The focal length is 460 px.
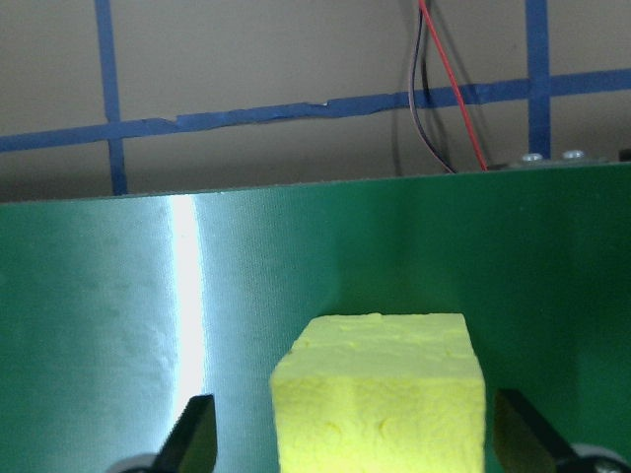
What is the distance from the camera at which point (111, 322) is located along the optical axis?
0.208 m

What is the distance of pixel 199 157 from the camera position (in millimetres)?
265

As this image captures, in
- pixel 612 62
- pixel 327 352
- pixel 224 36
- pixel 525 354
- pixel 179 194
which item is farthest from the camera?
pixel 224 36

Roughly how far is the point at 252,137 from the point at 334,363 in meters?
0.157

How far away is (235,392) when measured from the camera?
19.8 centimetres

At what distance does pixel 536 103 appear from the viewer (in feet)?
0.736

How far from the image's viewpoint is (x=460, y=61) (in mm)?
229

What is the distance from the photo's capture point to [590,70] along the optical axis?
21.8 centimetres

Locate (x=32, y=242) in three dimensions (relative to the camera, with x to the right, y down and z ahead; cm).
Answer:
(-13.4, 0.3, 21.2)

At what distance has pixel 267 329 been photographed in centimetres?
19.3

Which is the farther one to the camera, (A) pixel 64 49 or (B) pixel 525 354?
(A) pixel 64 49

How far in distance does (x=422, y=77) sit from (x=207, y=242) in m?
0.138

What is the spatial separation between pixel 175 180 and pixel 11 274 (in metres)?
0.096

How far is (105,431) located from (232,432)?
0.064 metres

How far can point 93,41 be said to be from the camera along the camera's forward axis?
0.271 meters

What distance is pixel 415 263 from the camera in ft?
0.582

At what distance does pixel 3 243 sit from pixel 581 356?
0.835 feet

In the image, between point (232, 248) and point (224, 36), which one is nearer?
point (232, 248)

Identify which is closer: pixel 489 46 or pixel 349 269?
pixel 349 269

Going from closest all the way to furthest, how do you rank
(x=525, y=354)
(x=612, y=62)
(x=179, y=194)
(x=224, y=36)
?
(x=525, y=354), (x=179, y=194), (x=612, y=62), (x=224, y=36)

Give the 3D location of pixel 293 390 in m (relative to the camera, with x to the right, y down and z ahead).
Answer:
(-0.008, 0.045, 0.133)

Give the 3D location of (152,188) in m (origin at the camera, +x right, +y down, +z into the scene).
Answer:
(-0.100, -0.028, 0.274)

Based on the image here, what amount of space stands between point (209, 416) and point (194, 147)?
0.171 m
